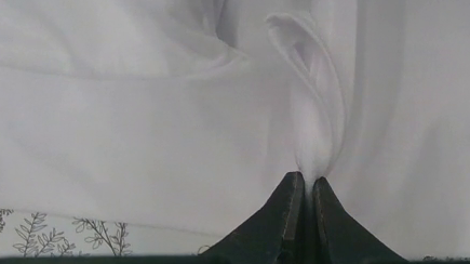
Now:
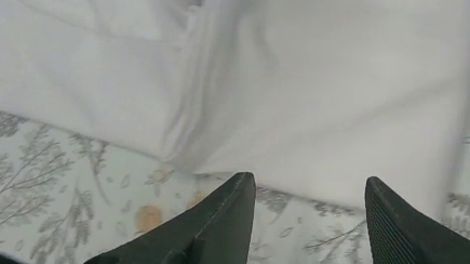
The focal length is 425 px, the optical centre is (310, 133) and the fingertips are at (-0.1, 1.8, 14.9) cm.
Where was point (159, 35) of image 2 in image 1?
[164, 67]
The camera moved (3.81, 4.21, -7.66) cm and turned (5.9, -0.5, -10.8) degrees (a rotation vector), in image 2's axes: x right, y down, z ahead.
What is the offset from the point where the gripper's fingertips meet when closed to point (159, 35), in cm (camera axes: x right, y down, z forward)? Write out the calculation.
Match in image 1: (164, 67)
Lens distortion: small
With the camera's turn undone = (164, 67) rotated by (-5.9, 0.5, 10.8) degrees = (181, 86)
Parallax in y = 86 - 35 = 51 px
Pixels from centre = 86 - 133 = -47 px
Depth = (focal length * move down - pixels from centre * move ahead) / parallax = (425 * 4.21 - (-47) * (-7.66)) / 51 = (1789.25 - 360.02) / 51 = 1429.23 / 51 = 28.0 cm
Right of the camera = (x - centre x) * depth / focal length = (159 - 310) * 28.0 / 425 = -9.9 cm
Down from the camera = (y - centre y) * depth / focal length = (35 - 133) * 28.0 / 425 = -6.5 cm
From the fingertips = (right, down, depth) - fingertips = (-9.9, -6.5, 28.0) - (-0.1, 1.8, 14.9) = (-9.8, -8.3, 13.1) cm
Between the fingers? no
